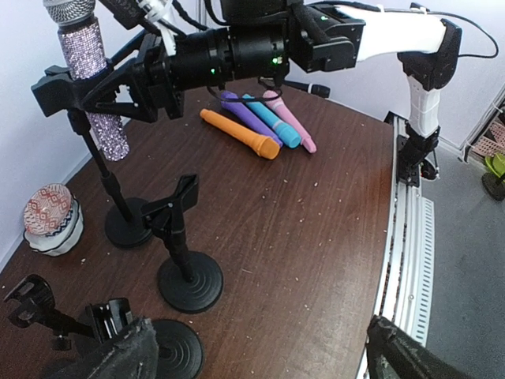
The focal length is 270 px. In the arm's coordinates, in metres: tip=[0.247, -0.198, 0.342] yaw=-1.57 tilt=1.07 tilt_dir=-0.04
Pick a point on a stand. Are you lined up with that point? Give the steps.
Stand: at (190, 276)
Going straight down, the gripper lands at: (245, 361)
Gap right in the image ≈ -0.089 m
Gap up in the image ≈ 0.121 m
Image right, in the arm's axes = (cos(yaw), sin(yaw)) = (cos(-1.57), sin(-1.57)) = (0.001, -1.000)
Image up, in the arm's axes = (-sin(yaw), cos(yaw)) = (1.000, 0.001)
Move = gap right × image right + gap up × image up = -0.089 × (0.001, -1.000) + 0.121 × (1.000, 0.001) = (0.121, 0.089) m
Target = tip + move = (0.247, -0.198) + (0.121, 0.089) = (0.368, -0.109) m
Length of the move = √(0.121² + 0.089²) = 0.150 m
Lined up (within 0.02 m)? 0.150 ≥ 0.02, so no
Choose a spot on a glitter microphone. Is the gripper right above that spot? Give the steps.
Glitter microphone: at (80, 35)
Going straight down, the gripper lands at: (245, 361)
Gap right in the image ≈ -0.165 m
Gap up in the image ≈ 0.198 m
Image right, in the arm's axes = (cos(yaw), sin(yaw)) = (cos(-1.57), sin(-1.57)) = (0.001, -1.000)
Image up, in the arm's axes = (-sin(yaw), cos(yaw)) = (1.000, 0.001)
Move = gap right × image right + gap up × image up = -0.165 × (0.001, -1.000) + 0.198 × (1.000, 0.001) = (0.198, 0.165) m
Target = tip + move = (0.247, -0.198) + (0.198, 0.165) = (0.445, -0.033) m
Length of the move = √(0.198² + 0.165²) = 0.258 m
Lined up (within 0.02 m)? 0.258 ≥ 0.02, so no
